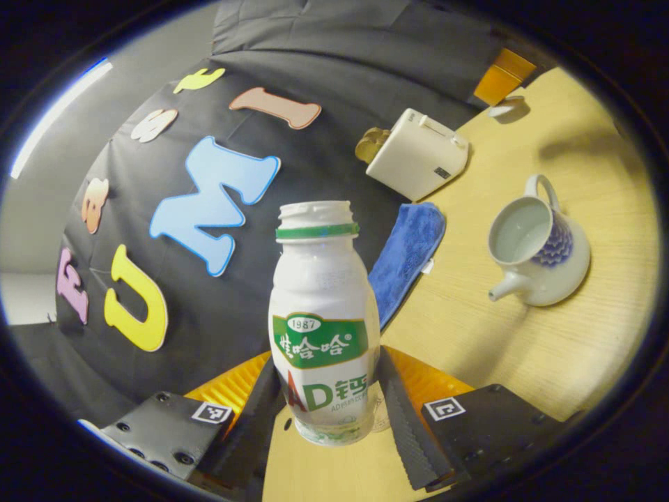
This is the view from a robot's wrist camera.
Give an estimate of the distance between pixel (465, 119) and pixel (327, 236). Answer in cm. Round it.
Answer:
Approximately 84 cm.
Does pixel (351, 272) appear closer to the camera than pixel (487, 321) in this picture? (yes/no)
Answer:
Yes.
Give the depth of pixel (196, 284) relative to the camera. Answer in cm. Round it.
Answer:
Approximately 51 cm.
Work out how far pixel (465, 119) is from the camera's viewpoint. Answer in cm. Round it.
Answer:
Approximately 55 cm.
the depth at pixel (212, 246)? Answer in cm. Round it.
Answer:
Approximately 50 cm.
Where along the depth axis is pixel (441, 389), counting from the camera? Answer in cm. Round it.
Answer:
Approximately 8 cm.
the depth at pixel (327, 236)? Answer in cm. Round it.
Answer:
Approximately 9 cm.
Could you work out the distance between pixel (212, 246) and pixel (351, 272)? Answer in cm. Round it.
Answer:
Approximately 51 cm.
